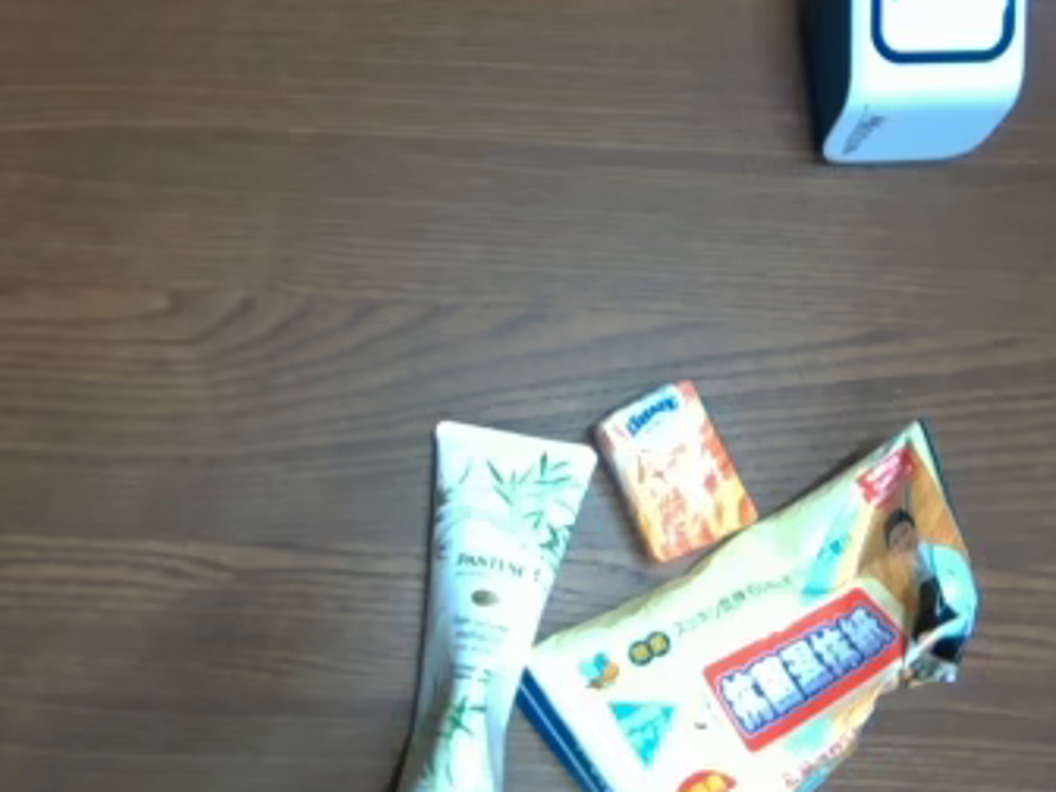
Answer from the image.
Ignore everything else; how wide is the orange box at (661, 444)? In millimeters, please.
52 millimetres.
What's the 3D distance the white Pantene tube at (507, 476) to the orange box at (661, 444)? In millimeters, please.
74 millimetres.
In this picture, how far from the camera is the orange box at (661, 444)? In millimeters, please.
483 millimetres.
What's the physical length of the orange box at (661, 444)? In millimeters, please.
76 millimetres.
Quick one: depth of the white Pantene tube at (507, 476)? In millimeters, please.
481 millimetres.
